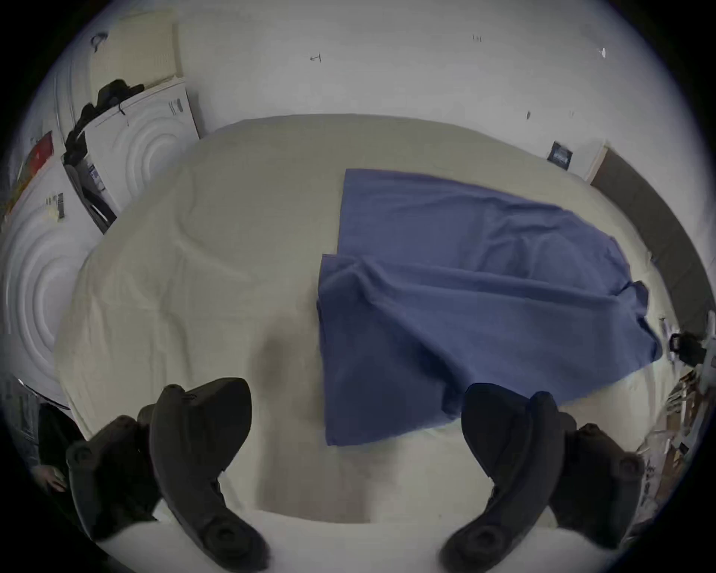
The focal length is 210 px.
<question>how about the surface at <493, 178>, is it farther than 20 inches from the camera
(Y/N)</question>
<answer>N.</answer>
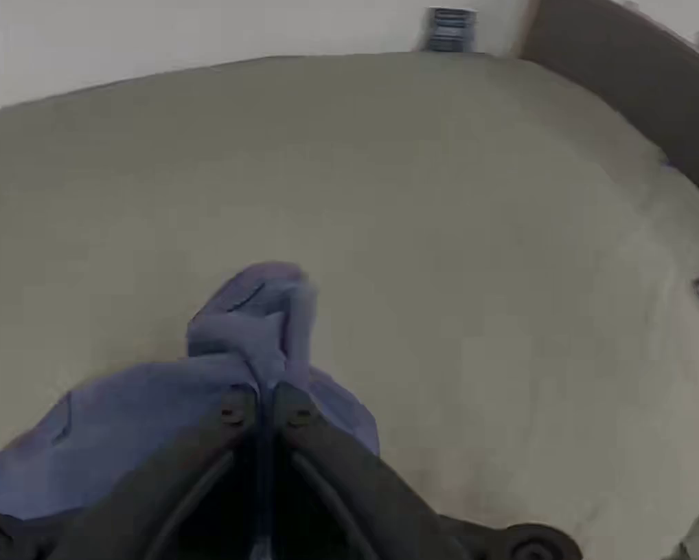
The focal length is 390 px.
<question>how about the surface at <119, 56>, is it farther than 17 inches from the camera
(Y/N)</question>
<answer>Y.</answer>
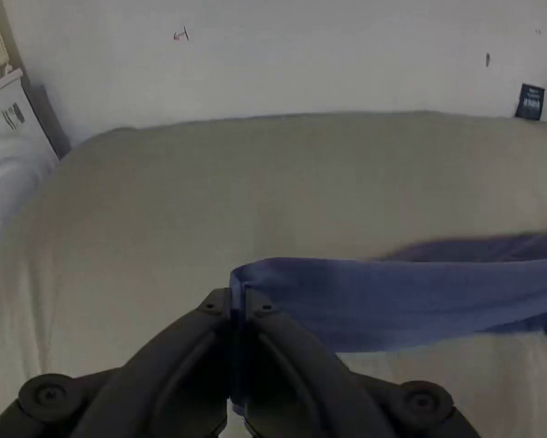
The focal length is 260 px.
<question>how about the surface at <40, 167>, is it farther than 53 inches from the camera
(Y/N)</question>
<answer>N.</answer>
